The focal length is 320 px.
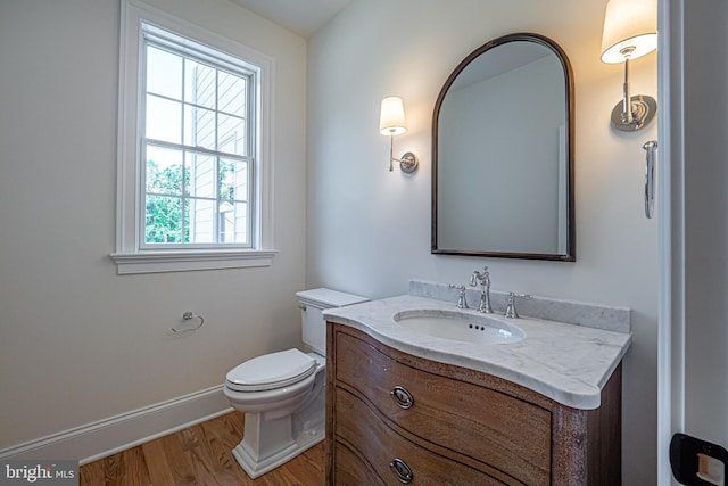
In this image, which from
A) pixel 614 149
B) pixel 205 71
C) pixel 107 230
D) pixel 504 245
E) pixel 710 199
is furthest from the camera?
pixel 205 71

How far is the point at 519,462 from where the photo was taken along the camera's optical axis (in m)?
0.78

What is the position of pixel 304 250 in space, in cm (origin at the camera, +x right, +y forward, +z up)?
(-48, 260, -6)

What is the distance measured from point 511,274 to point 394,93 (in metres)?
1.21

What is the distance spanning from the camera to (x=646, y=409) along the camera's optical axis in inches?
42.2

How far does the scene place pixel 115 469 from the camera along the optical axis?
1.64 meters

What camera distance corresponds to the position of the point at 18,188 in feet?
5.05

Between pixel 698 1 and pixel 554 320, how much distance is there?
3.60ft

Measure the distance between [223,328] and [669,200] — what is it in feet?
7.58

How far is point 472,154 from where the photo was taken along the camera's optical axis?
152 centimetres

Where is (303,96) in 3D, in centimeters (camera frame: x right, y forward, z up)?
(-49, 258, 117)

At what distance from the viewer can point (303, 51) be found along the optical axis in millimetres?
2570

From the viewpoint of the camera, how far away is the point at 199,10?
2053 millimetres

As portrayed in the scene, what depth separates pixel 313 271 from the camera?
2516 mm

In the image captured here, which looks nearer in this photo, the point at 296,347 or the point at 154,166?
the point at 154,166

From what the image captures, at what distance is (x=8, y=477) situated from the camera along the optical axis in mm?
1479

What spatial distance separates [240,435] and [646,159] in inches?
92.2

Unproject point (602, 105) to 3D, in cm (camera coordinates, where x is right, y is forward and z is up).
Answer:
(85, 115, 49)

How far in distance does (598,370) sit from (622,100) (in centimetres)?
90

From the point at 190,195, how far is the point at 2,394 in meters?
1.32

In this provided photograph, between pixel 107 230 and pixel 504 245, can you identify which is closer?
pixel 504 245

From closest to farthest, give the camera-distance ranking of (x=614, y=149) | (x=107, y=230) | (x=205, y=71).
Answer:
(x=614, y=149), (x=107, y=230), (x=205, y=71)
